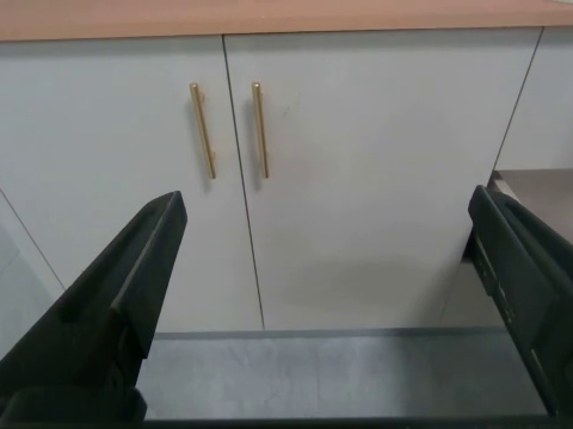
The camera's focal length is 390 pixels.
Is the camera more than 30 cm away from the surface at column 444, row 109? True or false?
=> True.
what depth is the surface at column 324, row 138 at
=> ~55.8 cm.
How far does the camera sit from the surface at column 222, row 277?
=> ~75.2 cm.
